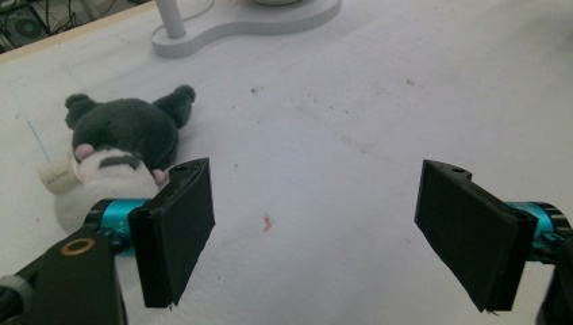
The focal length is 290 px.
[request] What depth would a depth sensor at the camera report for the surface at column 408, row 164?
[A] 33.7cm
[B] 21.1cm
[reply] B
[request] Find the distance between the plush toy at column 122, row 145 and the camera.
[A] 35.7cm
[B] 8.2cm
[C] 74.2cm
[D] 17.2cm
[reply] D
[request] Report the depth value at the surface at column 184, row 310.
[A] 21.9cm
[B] 15.6cm
[reply] B
[request] How far off is the surface at column 154, row 160 from whoever took this picture?
[A] 18.5cm
[B] 11.6cm
[reply] A
[request] What's the as-the-crow-flies distance from the surface at column 464, row 134 to the plush toy at column 122, row 145?
[A] 24.1cm
[B] 40.2cm
[reply] A
